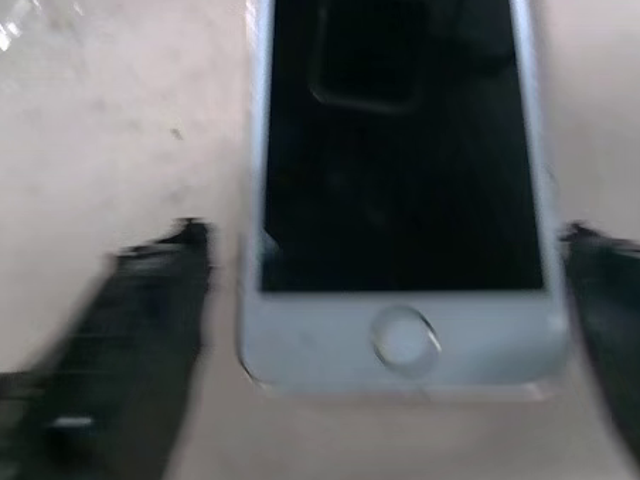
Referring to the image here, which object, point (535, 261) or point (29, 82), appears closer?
point (535, 261)

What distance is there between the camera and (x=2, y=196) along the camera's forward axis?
0.12m

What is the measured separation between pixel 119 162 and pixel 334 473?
3.04 inches

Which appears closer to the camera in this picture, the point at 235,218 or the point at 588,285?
the point at 588,285

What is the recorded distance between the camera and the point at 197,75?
0.12m

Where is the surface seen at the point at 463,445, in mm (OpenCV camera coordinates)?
(27, 38, 104)

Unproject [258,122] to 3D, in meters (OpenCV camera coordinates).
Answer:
(-0.012, -0.023, 0.109)

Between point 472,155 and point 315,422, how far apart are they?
58 mm

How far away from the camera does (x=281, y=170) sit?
10.6cm

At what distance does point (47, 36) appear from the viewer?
0.13 m

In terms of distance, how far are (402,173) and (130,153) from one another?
2.34 inches

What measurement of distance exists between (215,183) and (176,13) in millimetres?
42

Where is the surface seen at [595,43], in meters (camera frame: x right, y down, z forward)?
(0.060, -0.043, 0.118)

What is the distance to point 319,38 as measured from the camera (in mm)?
113

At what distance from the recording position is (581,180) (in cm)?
11.4

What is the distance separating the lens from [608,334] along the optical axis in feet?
0.26

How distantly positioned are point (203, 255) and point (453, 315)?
0.04 meters

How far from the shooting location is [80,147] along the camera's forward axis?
12.3 centimetres

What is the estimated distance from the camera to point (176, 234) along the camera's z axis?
0.322 ft

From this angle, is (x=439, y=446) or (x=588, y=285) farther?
(x=439, y=446)

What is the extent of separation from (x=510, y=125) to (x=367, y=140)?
0.091 feet
